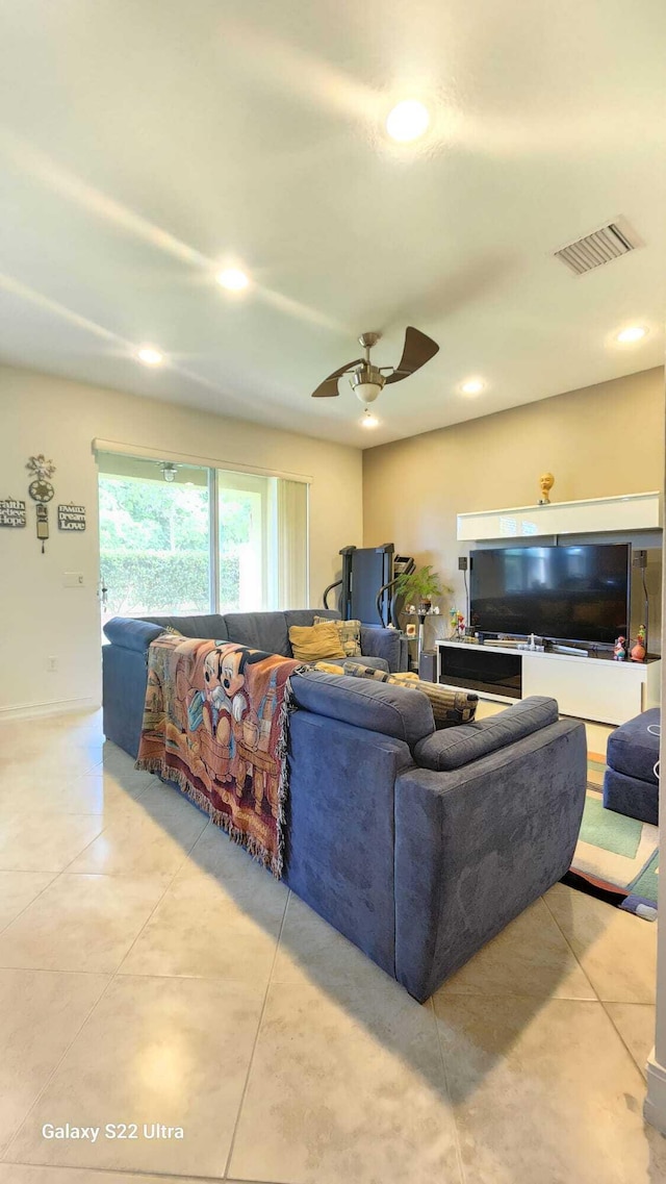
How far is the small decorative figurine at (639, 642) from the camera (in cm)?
339.3
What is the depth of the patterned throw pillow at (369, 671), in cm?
179.6
